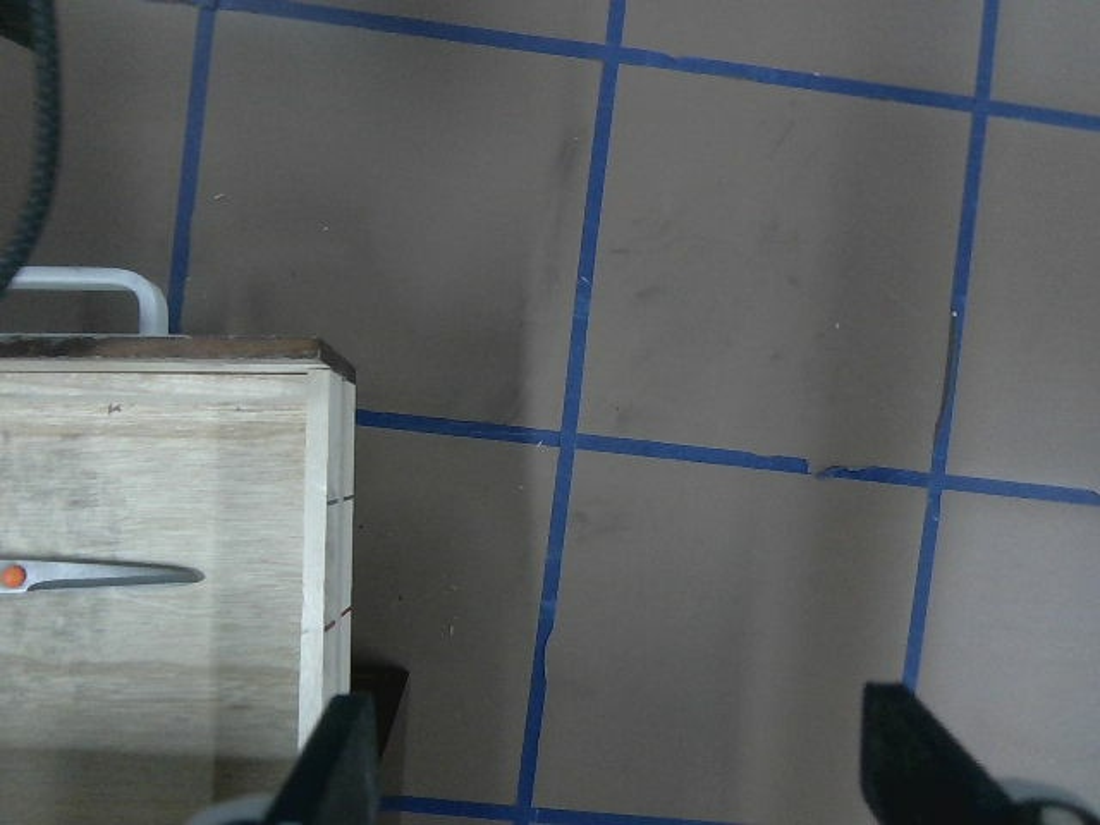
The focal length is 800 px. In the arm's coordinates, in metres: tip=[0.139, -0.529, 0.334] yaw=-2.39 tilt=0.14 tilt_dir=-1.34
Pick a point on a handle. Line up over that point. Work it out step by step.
Handle: at (62, 279)
Spot straight below the gripper: (541, 518)
Offset right in the image ~ -0.207 m
Offset up in the image ~ 0.125 m
Image right, in the arm's axes = (cos(yaw), sin(yaw)) = (cos(-2.39), sin(-2.39)) = (-0.731, -0.683)
Image up, in the arm's axes = (-sin(yaw), cos(yaw)) = (0.683, -0.731)
Move = offset right * image right + offset up * image up = -0.207 * (-0.731, -0.683) + 0.125 * (0.683, -0.731) = (0.237, 0.050) m
Goal = tip + move = (0.139, -0.529) + (0.237, 0.050) = (0.376, -0.479) m
Distance to move = sqrt(0.237**2 + 0.050**2) = 0.242 m
Lined up before the move (within 0.02 m)? 0.242 >= 0.02, so no
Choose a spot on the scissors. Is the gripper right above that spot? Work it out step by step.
Scissors: at (21, 574)
Spot straight below the gripper: (541, 518)
Offset right in the image ~ -0.241 m
Offset up in the image ~ -0.005 m
Image right, in the arm's axes = (cos(yaw), sin(yaw)) = (cos(-2.39), sin(-2.39)) = (-0.731, -0.683)
Image up, in the arm's axes = (-sin(yaw), cos(yaw)) = (0.683, -0.731)
Move = offset right * image right + offset up * image up = -0.241 * (-0.731, -0.683) + (-0.005) * (0.683, -0.731) = (0.173, 0.168) m
Goal = tip + move = (0.139, -0.529) + (0.173, 0.168) = (0.312, -0.361) m
Distance to move = sqrt(0.173**2 + 0.168**2) = 0.241 m
Lined up (within 0.02 m)? 0.241 >= 0.02, so no
